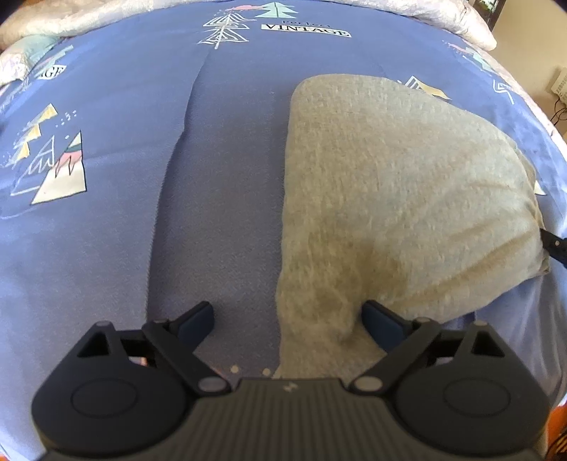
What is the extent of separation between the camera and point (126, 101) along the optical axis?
240 mm

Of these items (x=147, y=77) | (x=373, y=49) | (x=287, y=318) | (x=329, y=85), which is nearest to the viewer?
(x=287, y=318)

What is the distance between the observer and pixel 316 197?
0.146m

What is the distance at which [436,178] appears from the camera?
15.6cm

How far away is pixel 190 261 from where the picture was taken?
6.36 inches

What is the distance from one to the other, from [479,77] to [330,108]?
540 millimetres

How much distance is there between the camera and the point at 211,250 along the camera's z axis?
16.7 centimetres

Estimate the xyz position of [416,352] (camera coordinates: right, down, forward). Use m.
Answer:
(0.039, 0.034, 0.070)

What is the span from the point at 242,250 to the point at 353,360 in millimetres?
96

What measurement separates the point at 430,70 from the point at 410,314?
453 mm

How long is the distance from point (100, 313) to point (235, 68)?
308mm

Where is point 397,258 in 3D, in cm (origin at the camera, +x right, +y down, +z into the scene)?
(6.1, 0.9, 14.2)

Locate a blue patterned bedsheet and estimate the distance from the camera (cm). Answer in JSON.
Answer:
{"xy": [106, 248], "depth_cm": 15.8}

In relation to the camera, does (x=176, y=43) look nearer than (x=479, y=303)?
No

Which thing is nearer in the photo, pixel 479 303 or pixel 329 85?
pixel 479 303

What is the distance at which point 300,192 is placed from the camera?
153mm

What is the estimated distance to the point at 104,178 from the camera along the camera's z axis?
0.614 feet

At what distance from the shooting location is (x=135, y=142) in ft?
0.685
